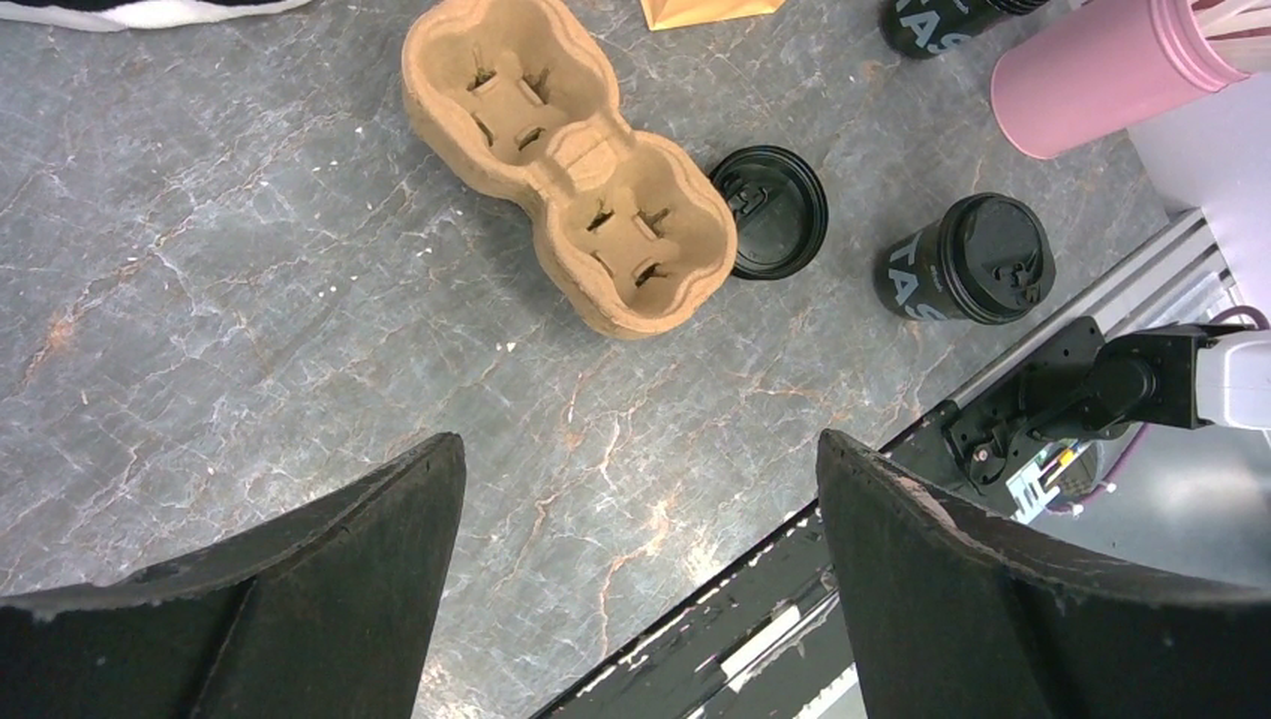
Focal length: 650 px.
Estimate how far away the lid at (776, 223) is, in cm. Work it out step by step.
Real size ≈ 9.2 cm
Edge pixels: (758, 145), (788, 275)
Apparent size = √((788 - 758)² + (275 - 145)²) = 133 px
Depth = focal length × real size / apparent size = 650 × 9.2 / 133 = 45.0 cm
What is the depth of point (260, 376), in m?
0.372
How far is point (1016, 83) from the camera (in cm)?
55.2
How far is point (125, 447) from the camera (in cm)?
34.8
